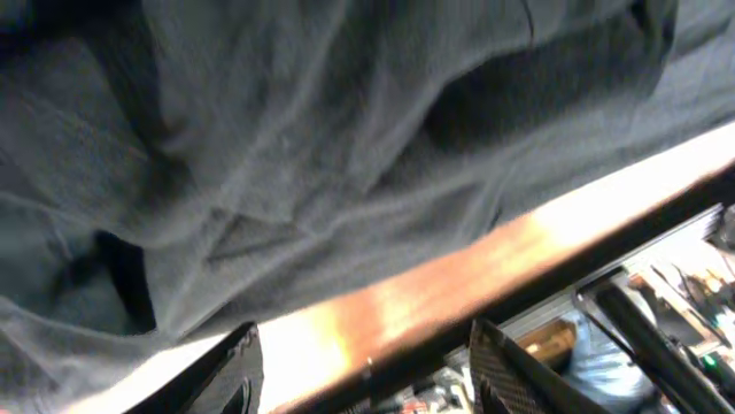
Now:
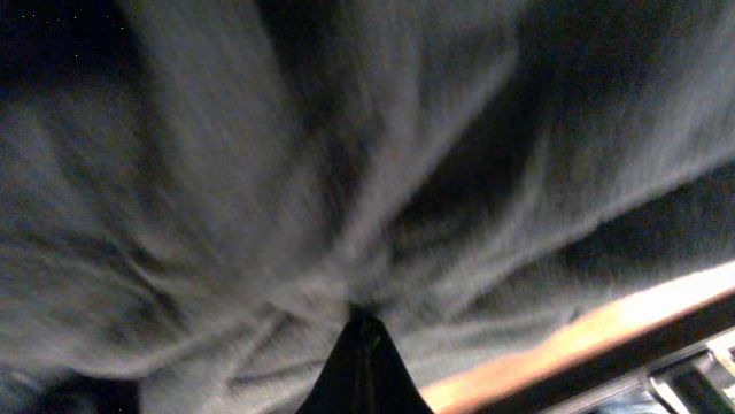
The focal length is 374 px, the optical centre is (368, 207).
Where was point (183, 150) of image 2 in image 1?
[163, 54]
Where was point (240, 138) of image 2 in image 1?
[199, 46]
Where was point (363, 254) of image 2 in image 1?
[294, 141]
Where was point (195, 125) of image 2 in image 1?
[170, 36]
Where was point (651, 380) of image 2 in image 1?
[579, 297]
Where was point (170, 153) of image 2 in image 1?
[155, 56]
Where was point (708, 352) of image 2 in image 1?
[623, 270]
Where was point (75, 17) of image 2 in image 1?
out of view
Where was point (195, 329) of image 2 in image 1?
[179, 202]
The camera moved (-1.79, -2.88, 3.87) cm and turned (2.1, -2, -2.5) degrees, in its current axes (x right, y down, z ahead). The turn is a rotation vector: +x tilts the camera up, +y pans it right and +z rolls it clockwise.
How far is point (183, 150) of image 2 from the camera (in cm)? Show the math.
In image 1: (163, 54)
Lens distortion: small
With the camera's turn undone = (163, 54) rotated by (-2.1, 2, 2.5) degrees = (189, 64)
Parallax in y = 64 - 150 = -86 px
Pixels from centre = 64 - 207 = -143 px
Depth = (focal length * move down - pixels from centre * move ahead) / parallax = (374 * (-2.88) - (-143) * 3.87) / (-86) = (-1077.12 - (-553.41)) / (-86) = -523.71 / (-86) = 6.1 cm
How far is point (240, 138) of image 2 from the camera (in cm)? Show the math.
In image 1: (199, 46)
Lens distortion: small
With the camera's turn undone = (199, 46) rotated by (-2.1, 2, 2.5) degrees = (224, 58)
Parallax in y = 58 - 138 = -80 px
Pixels from centre = 58 - 207 = -149 px
Depth = (focal length * move down - pixels from centre * move ahead) / parallax = (374 * (-2.88) - (-149) * 3.87) / (-80) = (-1077.12 - (-576.63)) / (-80) = -500.49 / (-80) = 6.3 cm
